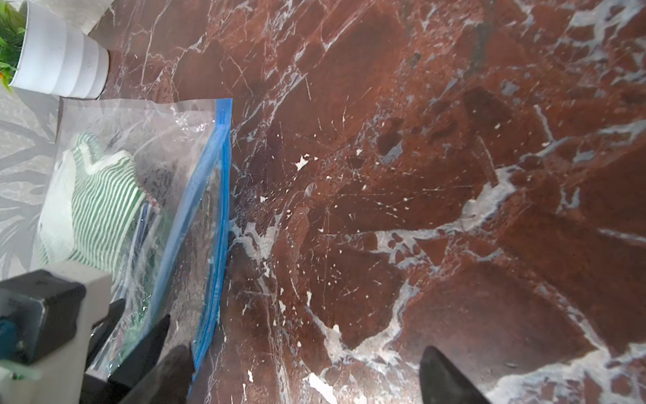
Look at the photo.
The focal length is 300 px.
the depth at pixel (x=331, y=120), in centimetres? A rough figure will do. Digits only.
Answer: 23
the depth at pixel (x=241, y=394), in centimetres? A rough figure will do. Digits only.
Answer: 26
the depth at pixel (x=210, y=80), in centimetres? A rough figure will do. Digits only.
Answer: 32
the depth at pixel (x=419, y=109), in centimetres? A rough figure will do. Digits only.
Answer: 20
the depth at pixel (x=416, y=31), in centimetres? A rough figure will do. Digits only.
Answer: 20
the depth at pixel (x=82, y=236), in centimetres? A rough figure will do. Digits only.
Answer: 36
